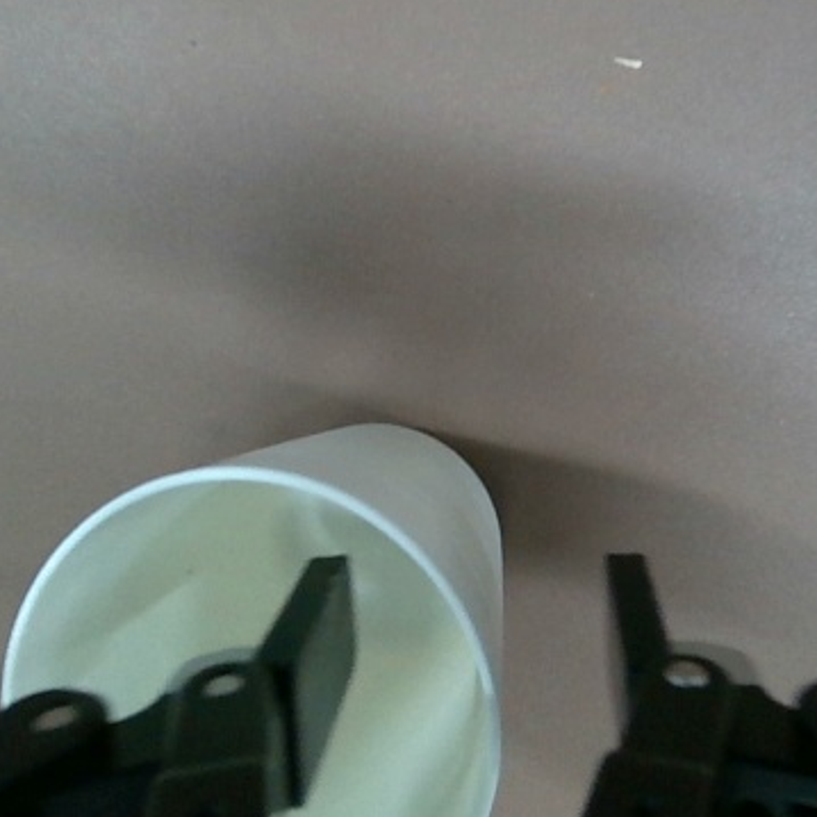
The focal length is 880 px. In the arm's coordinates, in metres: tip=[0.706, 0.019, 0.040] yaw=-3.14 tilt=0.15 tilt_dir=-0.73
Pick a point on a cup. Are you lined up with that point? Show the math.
Cup: at (397, 515)
Going straight down, the gripper lands at: (485, 577)
Gap right in the picture ~ -0.007 m
Gap up in the picture ~ 0.024 m
Picture right, in the arm's axes = (cos(yaw), sin(yaw)) = (cos(-3.14), sin(-3.14)) = (-1.000, -0.002)
Picture up, in the arm's axes = (-sin(yaw), cos(yaw)) = (0.002, -1.000)
Move = gap right * picture right + gap up * picture up = -0.007 * (-1.000, -0.002) + 0.024 * (0.002, -1.000) = (0.007, -0.024) m
Target = tip + move = (0.706, 0.019) + (0.007, -0.024) = (0.713, -0.005) m
Length of the move = sqrt(0.007**2 + (-0.024)**2) = 0.025 m
Lined up (within 0.02 m)? 0.025 >= 0.02, so no
